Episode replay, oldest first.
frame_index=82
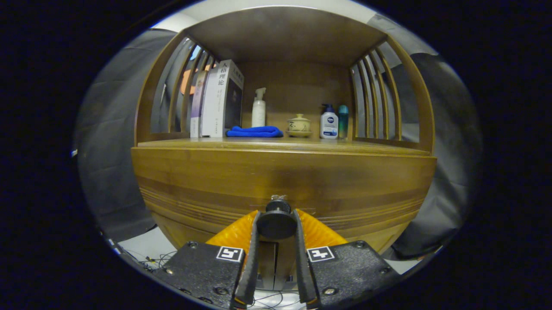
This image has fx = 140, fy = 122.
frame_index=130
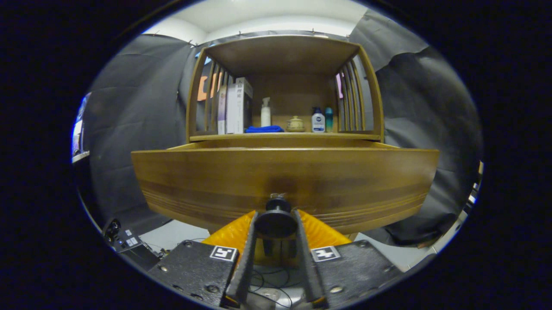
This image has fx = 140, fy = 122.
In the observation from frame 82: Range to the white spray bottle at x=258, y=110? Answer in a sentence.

The depth of the white spray bottle at x=258, y=110 is 41.7 cm.

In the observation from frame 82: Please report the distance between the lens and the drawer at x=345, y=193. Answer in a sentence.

The depth of the drawer at x=345, y=193 is 14.0 cm.

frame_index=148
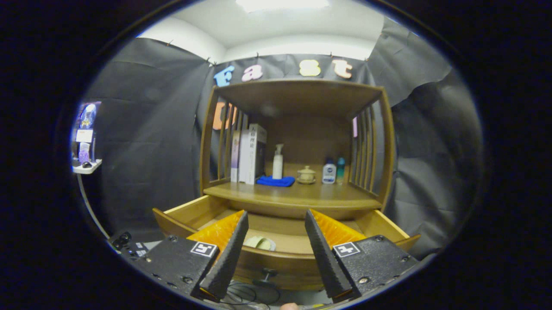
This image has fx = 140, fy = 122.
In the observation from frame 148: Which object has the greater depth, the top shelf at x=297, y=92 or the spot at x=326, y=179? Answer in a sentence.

Of the top shelf at x=297, y=92 and the spot at x=326, y=179, the more distant from the viewpoint is the spot at x=326, y=179.

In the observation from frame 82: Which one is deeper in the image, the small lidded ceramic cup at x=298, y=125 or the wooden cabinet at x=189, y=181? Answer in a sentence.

Comparing the wooden cabinet at x=189, y=181 with the small lidded ceramic cup at x=298, y=125, the object at greater depth is the small lidded ceramic cup.

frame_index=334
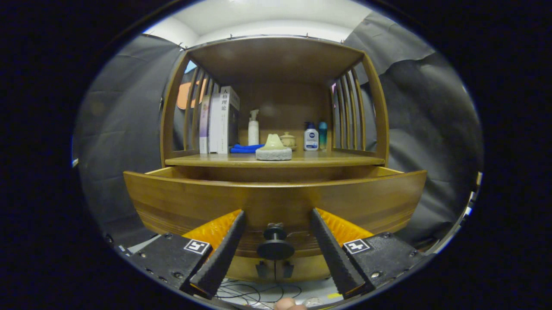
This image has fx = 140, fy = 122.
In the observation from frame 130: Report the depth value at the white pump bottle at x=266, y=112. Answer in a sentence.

Seen from the camera, the white pump bottle at x=266, y=112 lies at a depth of 59.0 cm.

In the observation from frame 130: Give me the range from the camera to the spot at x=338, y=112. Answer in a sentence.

The spot at x=338, y=112 is at a depth of 58.9 cm.

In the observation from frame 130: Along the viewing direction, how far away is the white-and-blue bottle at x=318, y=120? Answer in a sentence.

From the lens, the white-and-blue bottle at x=318, y=120 is about 59.6 cm away.

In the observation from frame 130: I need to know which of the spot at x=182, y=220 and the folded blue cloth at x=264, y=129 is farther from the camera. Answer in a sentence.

In terms of distance to the camera, between the spot at x=182, y=220 and the folded blue cloth at x=264, y=129 the larger belongs to the folded blue cloth at x=264, y=129.

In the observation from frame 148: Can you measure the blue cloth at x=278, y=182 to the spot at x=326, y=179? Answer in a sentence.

The spot at x=326, y=179 lies at a distance from the blue cloth at x=278, y=182 of about 22.7 cm.

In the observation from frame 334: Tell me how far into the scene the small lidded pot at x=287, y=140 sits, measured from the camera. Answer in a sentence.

Along the camera's viewing axis, the small lidded pot at x=287, y=140 is 51.5 cm out.

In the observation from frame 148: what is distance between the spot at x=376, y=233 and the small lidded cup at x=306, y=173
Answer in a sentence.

Between the spot at x=376, y=233 and the small lidded cup at x=306, y=173, the distance is 39.9 cm.

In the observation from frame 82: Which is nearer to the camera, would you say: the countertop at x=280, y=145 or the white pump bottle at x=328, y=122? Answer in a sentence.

Looking at the countertop at x=280, y=145 and the white pump bottle at x=328, y=122, the camera sits closer to the countertop.

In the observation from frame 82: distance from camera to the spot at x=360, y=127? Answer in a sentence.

By my estimate, the spot at x=360, y=127 is 41.4 cm from the camera.

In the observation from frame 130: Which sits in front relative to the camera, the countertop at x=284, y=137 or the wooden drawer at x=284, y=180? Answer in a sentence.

Comparing the countertop at x=284, y=137 with the wooden drawer at x=284, y=180, the nearer to the camera is the wooden drawer.

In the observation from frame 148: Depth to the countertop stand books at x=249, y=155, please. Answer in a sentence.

The scene depth at the countertop stand books at x=249, y=155 is 53.1 cm.

